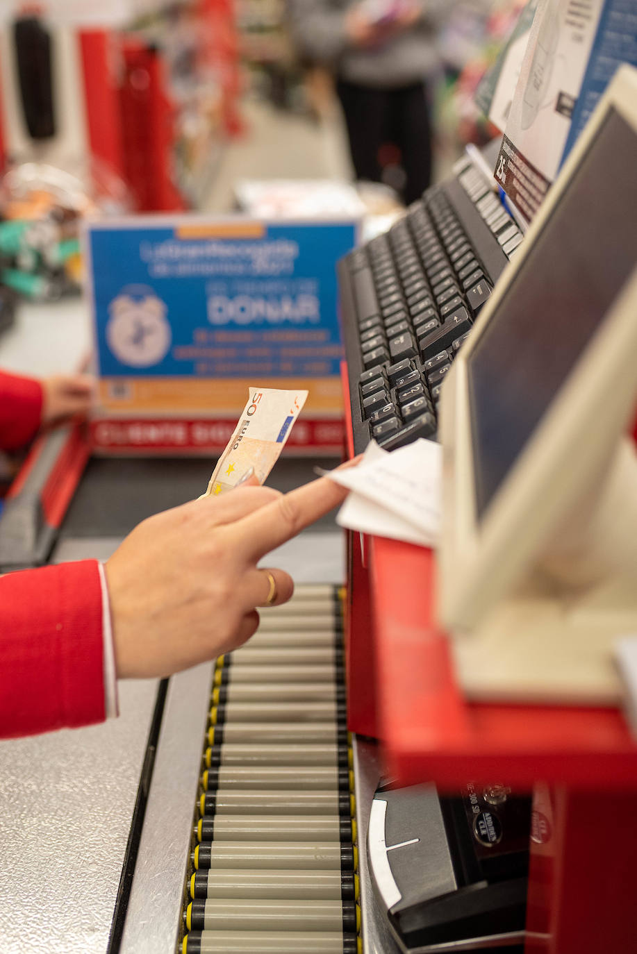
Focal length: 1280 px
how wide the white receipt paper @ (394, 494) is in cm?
6.6 centimeters
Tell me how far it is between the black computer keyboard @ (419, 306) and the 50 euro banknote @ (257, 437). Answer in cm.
21.4 centimeters
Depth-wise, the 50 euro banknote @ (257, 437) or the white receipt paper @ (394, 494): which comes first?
the white receipt paper
